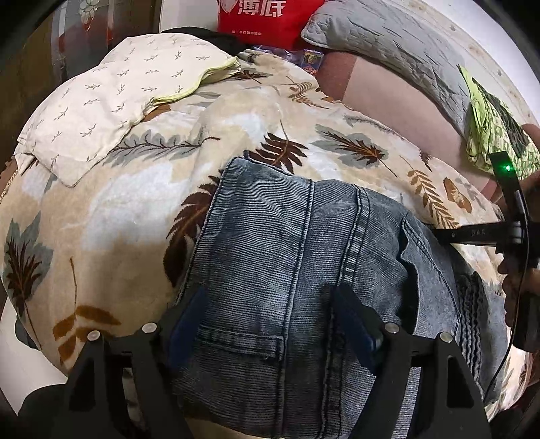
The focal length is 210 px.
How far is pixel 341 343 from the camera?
9.0 cm

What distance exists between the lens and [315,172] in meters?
0.221

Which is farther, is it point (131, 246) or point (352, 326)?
point (131, 246)

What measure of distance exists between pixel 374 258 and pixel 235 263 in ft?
0.287

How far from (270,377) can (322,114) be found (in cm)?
40.4

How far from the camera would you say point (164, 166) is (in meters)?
0.166

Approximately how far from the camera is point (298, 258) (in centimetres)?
11.5

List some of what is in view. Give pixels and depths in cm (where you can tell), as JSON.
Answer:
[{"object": "red bag", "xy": [266, 17]}, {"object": "beige leaf-print fleece blanket", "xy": [134, 220], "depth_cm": 13.3}, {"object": "faded blue denim pants", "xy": [303, 270], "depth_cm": 11.2}, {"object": "cream twig-print pillow", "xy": [111, 101]}, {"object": "lime-green cloth", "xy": [489, 132]}, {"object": "grey quilted cushion", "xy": [387, 44]}]

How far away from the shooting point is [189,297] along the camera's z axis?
3.54 inches

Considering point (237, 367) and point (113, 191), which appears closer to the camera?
point (237, 367)

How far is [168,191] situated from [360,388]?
7.40 inches

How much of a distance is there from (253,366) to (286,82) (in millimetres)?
542

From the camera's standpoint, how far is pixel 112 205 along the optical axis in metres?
0.133

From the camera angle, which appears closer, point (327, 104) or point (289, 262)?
point (289, 262)

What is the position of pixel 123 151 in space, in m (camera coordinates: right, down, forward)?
(-0.162, -0.089, 0.175)

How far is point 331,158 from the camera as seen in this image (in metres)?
0.247

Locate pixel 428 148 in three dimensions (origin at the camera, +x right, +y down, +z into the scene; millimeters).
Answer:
(495, -258, 460)

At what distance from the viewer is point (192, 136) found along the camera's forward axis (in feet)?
0.673
